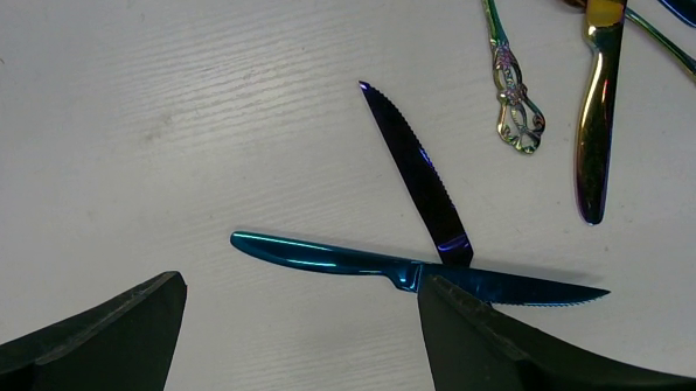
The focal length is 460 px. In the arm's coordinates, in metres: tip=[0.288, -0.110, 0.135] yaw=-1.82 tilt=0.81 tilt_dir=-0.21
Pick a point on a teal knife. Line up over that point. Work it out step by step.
Teal knife: at (322, 257)
Spot straight below the gripper: (317, 245)
Offset right in the picture ≈ 0.003 m
Offset up in the picture ≈ -0.007 m
Picture right, in the arm's axes = (cos(yaw), sin(yaw)) = (cos(-1.82), sin(-1.82)) = (-0.247, -0.969)
Picture up, in the arm's axes = (-sin(yaw), cos(yaw)) = (0.969, -0.247)
Move = offset right * picture right + offset up * picture up = 0.003 * (-0.247, -0.969) + (-0.007) * (0.969, -0.247) = (-0.008, -0.001) m
Target = tip + move = (0.288, -0.110) + (-0.008, -0.001) = (0.280, -0.111) m
Length of the move = sqrt((-0.008)^2 + (-0.001)^2) = 0.008 m
Lined up already (within 0.02 m)? 0.008 < 0.02, so yes
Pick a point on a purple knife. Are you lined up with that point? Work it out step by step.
Purple knife: at (416, 172)
Spot straight below the gripper: (317, 245)
Offset right in the picture ≈ 0.056 m
Offset up in the picture ≈ 0.043 m
Picture right, in the arm's axes = (cos(yaw), sin(yaw)) = (cos(-1.82), sin(-1.82)) = (-0.247, -0.969)
Picture up, in the arm's axes = (-sin(yaw), cos(yaw)) = (0.969, -0.247)
Move = offset right * picture right + offset up * picture up = 0.056 * (-0.247, -0.969) + 0.043 * (0.969, -0.247) = (0.028, -0.065) m
Target = tip + move = (0.288, -0.110) + (0.028, -0.065) = (0.316, -0.175) m
Length of the move = sqrt(0.028^2 + (-0.065)^2) = 0.071 m
Lined up (within 0.02 m)? 0.071 >= 0.02, so no
